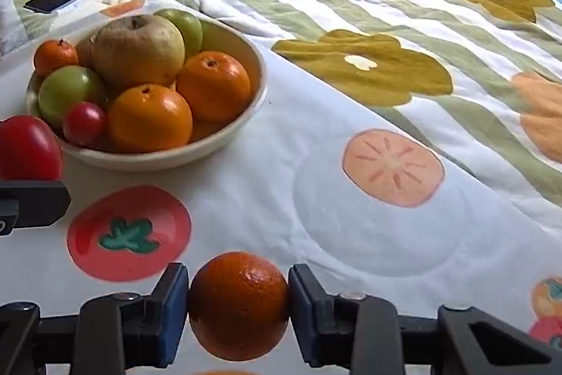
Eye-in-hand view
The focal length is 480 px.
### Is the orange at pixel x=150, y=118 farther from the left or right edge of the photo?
Right

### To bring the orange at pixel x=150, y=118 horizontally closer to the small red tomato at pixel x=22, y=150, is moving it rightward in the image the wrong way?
Yes

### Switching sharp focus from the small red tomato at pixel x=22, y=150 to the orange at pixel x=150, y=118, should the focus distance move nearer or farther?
Farther

